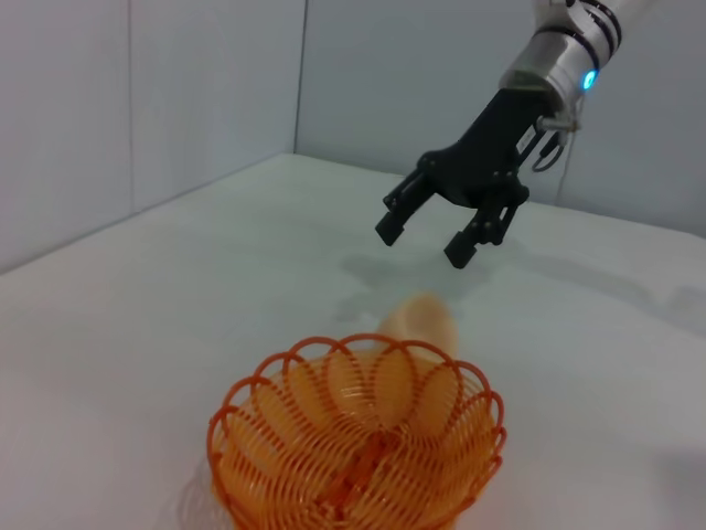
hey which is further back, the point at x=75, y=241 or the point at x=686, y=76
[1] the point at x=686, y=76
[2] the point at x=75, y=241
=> 1
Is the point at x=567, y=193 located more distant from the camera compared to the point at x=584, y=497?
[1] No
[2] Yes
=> 2
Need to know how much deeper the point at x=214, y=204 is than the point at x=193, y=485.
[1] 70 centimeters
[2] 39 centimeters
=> 2
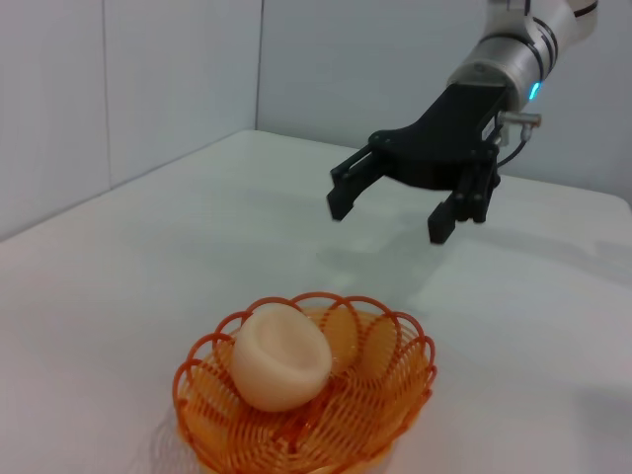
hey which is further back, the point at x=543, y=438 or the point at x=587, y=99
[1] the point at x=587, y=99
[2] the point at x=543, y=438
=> 1
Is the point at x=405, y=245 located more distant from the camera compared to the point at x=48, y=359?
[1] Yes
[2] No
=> 1
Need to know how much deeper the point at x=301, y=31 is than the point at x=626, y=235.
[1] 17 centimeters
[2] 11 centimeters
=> 1
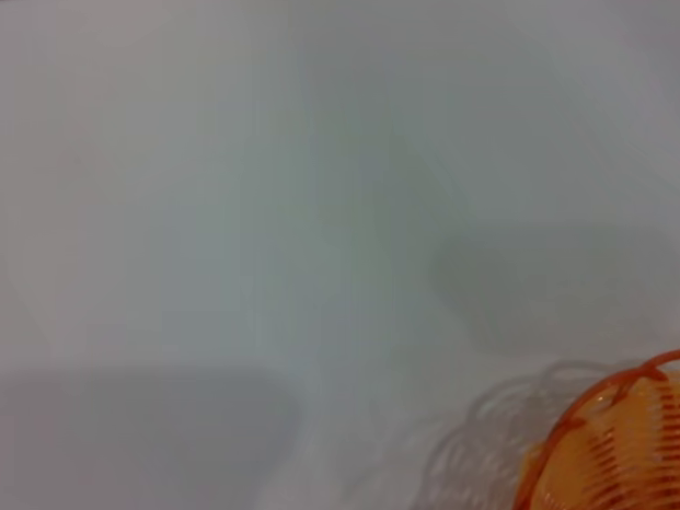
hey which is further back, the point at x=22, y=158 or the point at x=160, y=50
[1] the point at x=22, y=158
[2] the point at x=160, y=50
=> 2
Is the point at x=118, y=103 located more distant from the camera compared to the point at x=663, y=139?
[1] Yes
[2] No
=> 2
